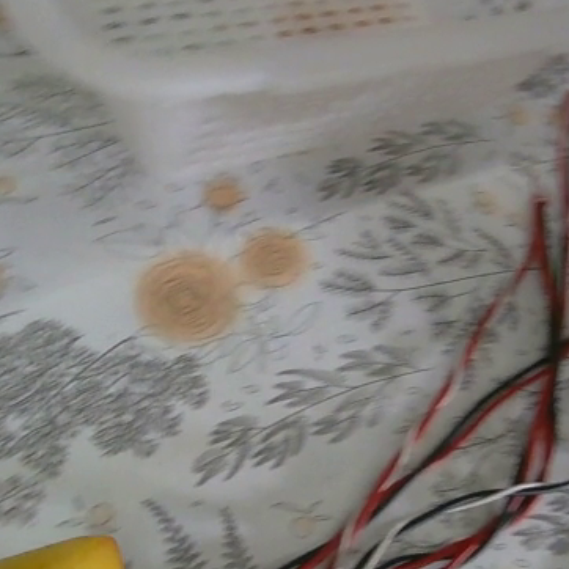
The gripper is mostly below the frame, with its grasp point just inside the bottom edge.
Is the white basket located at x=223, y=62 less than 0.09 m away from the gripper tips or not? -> no
